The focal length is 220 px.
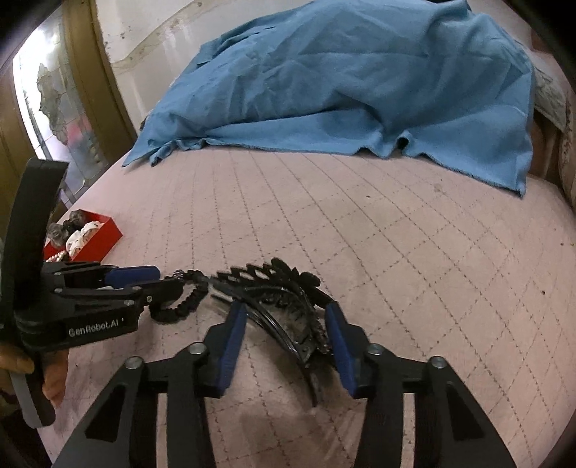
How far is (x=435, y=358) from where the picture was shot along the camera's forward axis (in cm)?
6.2

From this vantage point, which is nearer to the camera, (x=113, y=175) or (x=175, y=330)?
(x=175, y=330)

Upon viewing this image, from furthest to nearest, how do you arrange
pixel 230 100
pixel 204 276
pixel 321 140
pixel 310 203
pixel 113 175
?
pixel 113 175, pixel 230 100, pixel 321 140, pixel 310 203, pixel 204 276

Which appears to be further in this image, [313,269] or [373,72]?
[373,72]

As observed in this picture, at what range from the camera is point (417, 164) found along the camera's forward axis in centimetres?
24.4

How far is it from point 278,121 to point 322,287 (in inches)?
12.83

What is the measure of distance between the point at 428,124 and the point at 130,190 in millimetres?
581

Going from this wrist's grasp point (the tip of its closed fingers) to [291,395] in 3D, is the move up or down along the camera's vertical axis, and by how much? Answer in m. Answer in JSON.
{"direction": "down", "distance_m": 0.048}

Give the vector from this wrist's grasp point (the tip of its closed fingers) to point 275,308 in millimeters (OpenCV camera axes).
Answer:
(-7, 3, 13)

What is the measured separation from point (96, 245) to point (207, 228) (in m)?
0.178

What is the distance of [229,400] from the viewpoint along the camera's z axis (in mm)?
109

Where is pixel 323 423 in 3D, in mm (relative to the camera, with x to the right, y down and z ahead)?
(21, 96, 92)

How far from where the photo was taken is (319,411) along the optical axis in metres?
0.098

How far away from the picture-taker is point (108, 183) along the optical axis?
0.506 metres

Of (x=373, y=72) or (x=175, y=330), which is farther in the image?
(x=373, y=72)

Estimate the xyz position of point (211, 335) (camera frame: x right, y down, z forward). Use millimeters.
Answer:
(-30, 37, 84)

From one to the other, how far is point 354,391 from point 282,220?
173 millimetres

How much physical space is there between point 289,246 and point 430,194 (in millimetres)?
165

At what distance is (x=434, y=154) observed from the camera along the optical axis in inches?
9.60

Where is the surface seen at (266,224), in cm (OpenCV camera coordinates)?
(-1.7, -2.3, 21.3)

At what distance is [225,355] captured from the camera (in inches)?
2.88

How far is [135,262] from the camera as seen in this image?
21.6cm

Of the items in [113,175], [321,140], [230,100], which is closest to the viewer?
[321,140]

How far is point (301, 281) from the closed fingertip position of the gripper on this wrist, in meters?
0.019

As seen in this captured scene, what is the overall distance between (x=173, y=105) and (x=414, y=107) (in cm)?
54.4

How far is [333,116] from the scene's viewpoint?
315mm

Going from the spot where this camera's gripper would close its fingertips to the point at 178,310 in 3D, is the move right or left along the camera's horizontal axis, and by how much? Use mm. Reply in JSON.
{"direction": "left", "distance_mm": 85}
